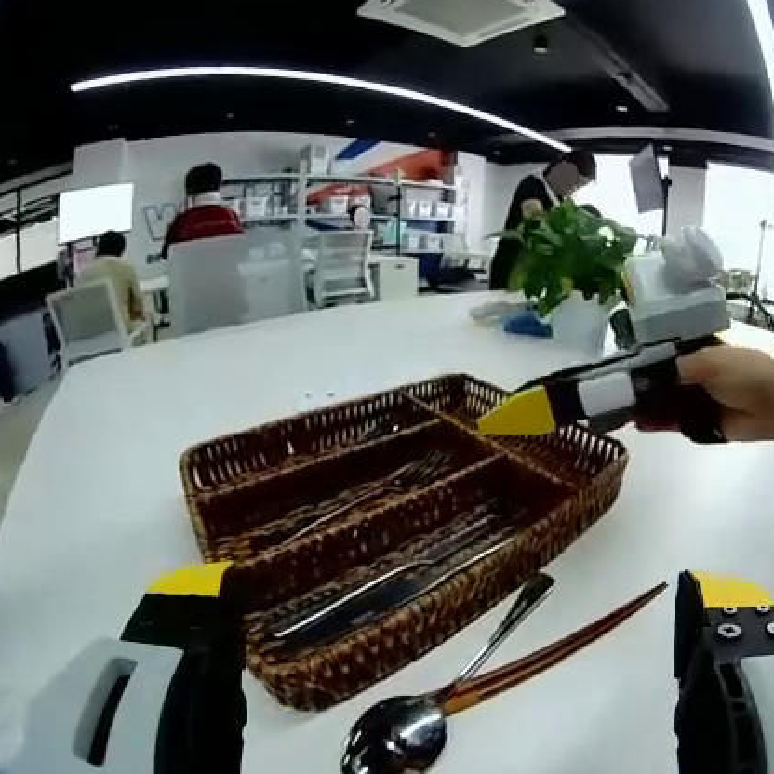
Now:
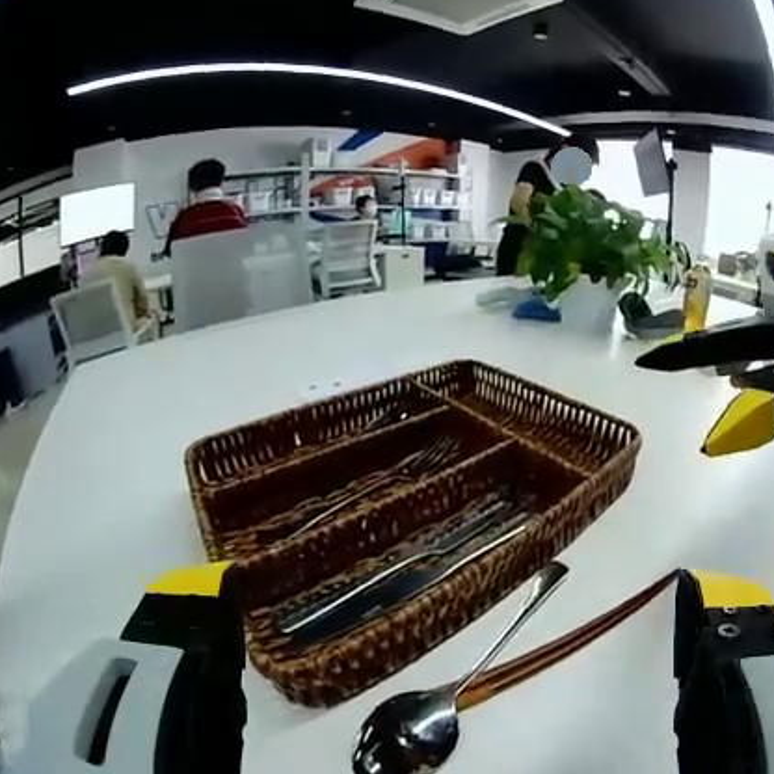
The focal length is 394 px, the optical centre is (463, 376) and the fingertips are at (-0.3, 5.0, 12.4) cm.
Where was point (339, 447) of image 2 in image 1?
[332, 457]
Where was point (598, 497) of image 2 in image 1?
[584, 511]
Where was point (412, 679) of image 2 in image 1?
[401, 684]
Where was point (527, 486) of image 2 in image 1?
[517, 499]
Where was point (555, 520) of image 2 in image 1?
[542, 532]
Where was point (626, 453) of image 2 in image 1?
[613, 468]
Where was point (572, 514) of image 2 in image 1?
[559, 527]
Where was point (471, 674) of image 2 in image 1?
[459, 680]
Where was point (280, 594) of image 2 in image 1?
[272, 599]
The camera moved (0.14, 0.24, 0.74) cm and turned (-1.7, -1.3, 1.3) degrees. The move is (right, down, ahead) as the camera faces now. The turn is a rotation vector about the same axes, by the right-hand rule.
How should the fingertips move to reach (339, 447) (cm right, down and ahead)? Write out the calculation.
In image 1: (332, 457)
Lens distortion: small
With the camera's turn undone = (332, 457) rotated by (1.7, 1.3, -1.3) degrees = (344, 447)
Disparity in x = 344 − 339 = 5 px, too small to triangulate
Estimated depth ≈ 32.8 cm
Right of the camera ≈ -10.8 cm
Down from the camera ≈ 6.2 cm
From the fingertips = (right, down, depth) − fingertips = (-10.8, 6.2, 32.8) − (-0.3, 5.0, 12.4) = (-10.5, 1.2, 20.4) cm
Between the fingers? no
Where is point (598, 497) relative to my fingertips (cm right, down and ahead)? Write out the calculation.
In image 1: (584, 511)
Lens distortion: small
With the camera's turn undone = (584, 511) rotated by (1.7, 1.3, -1.3) degrees = (596, 496)
Disparity in x = 596 − 598 = -2 px, too small to triangulate
Estimated depth ≈ 30.0 cm
Right of the camera ≈ 11.1 cm
Down from the camera ≈ 10.0 cm
From the fingertips = (right, down, depth) − fingertips = (11.1, 10.0, 30.0) − (-0.3, 5.0, 12.4) = (11.4, 5.0, 17.6) cm
Between the fingers? no
